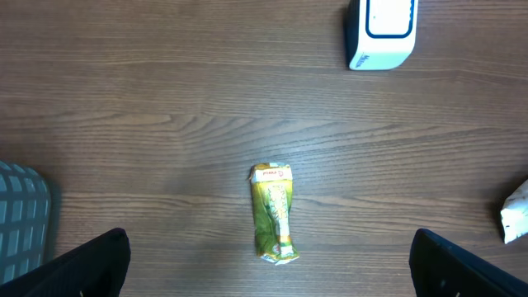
1. An instruction says 'move ___ from the green packet seen at x=274, y=212 to reach the scanner' in the camera's view. Which word would make it wrong, right or left?
left
2. Sweeping the scanner farther from the green packet seen at x=274, y=212: fingers go on which side of the scanner, left or right, in the camera view?
left
3. Is the basket seen at x=20, y=215 closest to the left or right edge of the photo?
left
4. With image rows numbered from the top starting at zero, is the row number of the green packet seen at x=274, y=212 larger than that of the scanner?
yes
